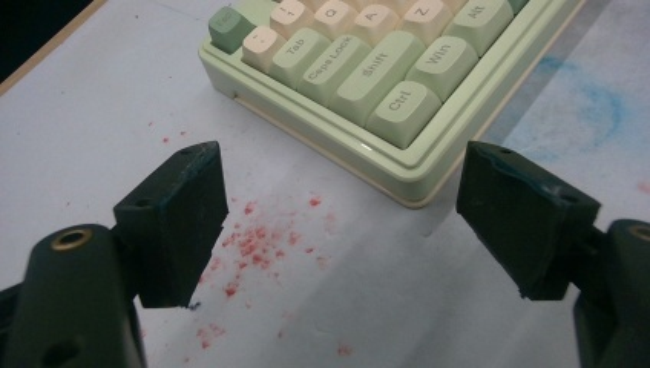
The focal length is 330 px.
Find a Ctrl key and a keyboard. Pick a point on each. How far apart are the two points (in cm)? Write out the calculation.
Ctrl key: pixel (405, 111), depth: about 11.2 cm
Keyboard: pixel (385, 78), depth: about 12.2 cm
Difference across the image: about 1.5 cm
Depth difference = 12.2 - 11.2 = 1.0 cm
Straight-line distance = sqrt(difference across the image^2 + depth difference^2) = sqrt(1.5^2 + 1.0^2) = 1.8 cm
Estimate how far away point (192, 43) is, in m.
0.24
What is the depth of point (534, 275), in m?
0.08
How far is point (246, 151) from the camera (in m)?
0.17
